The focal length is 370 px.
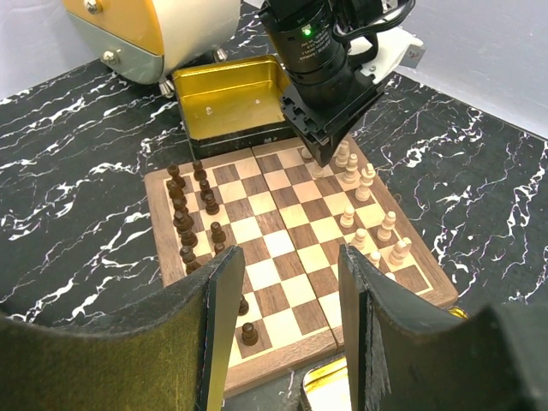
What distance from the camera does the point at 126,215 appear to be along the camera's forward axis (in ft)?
1.587

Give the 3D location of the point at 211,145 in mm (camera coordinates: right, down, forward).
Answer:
(-80, -78, 498)

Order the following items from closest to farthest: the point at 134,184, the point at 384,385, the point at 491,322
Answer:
the point at 491,322 → the point at 384,385 → the point at 134,184

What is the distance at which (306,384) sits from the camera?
303 mm

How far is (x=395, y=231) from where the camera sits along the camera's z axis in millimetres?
427

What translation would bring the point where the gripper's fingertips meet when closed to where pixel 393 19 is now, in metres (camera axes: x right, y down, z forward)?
(0.094, -0.174, 0.152)

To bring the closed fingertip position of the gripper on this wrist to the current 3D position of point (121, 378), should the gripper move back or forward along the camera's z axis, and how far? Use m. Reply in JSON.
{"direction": "back", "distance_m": 0.093}

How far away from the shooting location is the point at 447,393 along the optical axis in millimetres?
44

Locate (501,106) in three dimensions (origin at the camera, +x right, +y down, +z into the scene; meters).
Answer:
(0.385, -0.168, 0.594)

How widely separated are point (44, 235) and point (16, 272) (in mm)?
51

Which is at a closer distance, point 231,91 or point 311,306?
point 311,306

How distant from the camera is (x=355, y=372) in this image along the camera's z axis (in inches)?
3.80

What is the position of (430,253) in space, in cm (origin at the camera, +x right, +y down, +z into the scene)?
(17.8, 5.5, 40.6)

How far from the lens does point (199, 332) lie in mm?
91

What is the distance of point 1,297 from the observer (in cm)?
42.0

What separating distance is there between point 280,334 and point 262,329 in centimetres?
1.8

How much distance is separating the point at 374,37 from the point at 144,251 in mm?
344

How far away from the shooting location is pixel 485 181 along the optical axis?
0.503m

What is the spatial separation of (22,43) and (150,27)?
0.306 meters

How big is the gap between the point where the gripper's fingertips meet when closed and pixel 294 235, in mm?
278

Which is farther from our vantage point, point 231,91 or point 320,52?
point 231,91

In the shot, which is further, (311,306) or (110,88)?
(110,88)

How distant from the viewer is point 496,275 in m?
0.414

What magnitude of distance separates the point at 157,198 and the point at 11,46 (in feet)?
1.429

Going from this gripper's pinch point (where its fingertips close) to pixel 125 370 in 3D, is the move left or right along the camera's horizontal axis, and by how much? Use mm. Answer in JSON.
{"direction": "left", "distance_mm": 27}

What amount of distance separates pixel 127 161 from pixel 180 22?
206 mm

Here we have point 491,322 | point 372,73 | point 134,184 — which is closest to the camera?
point 491,322
